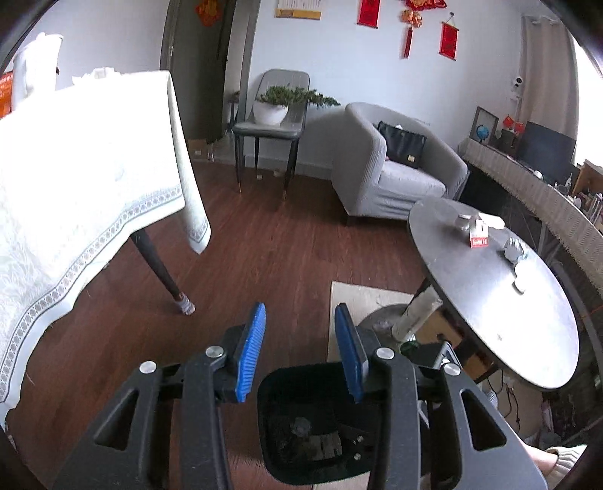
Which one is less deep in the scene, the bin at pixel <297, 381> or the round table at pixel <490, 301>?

round table

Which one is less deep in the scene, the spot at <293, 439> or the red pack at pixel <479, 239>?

red pack at pixel <479, 239>

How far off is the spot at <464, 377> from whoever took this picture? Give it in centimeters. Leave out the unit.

6.0

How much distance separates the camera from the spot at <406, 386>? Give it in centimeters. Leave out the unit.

6.1

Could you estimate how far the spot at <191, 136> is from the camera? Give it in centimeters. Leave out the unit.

198.3

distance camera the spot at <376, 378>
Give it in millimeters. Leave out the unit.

72

